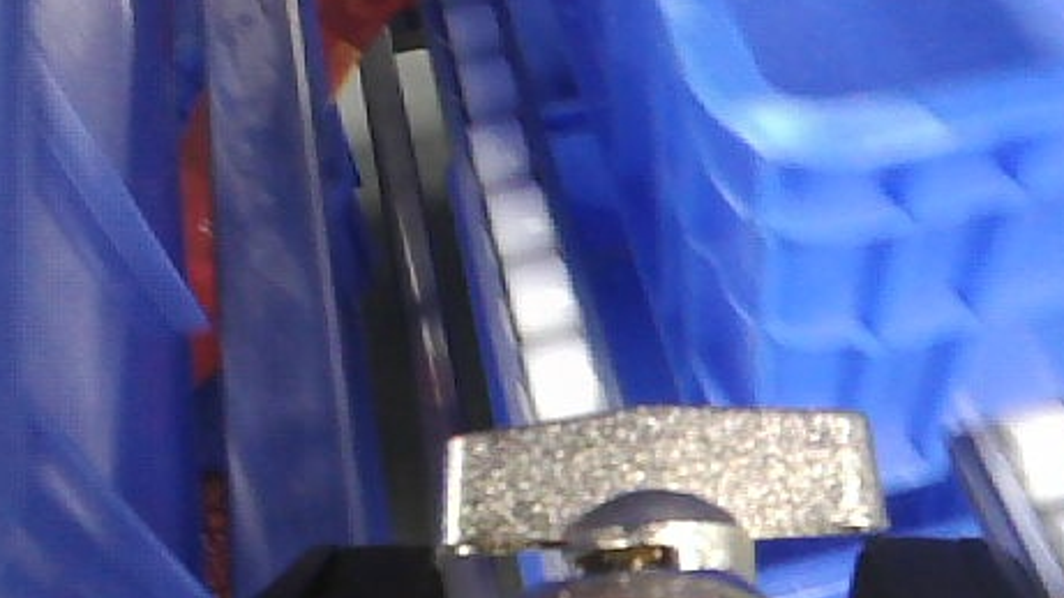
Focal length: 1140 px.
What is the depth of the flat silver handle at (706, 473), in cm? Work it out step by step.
Real size ≈ 4.7 cm
Opposite edges: (446, 485), (875, 466)
Size in the image = √((875 − 446)² + (485 − 466)²) = 429 px
Depth = focal length × real size / size in the image = 1140 × 4.7 / 429 = 12.5 cm
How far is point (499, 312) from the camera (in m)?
0.40
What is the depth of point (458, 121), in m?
0.46
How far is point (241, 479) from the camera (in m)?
0.33
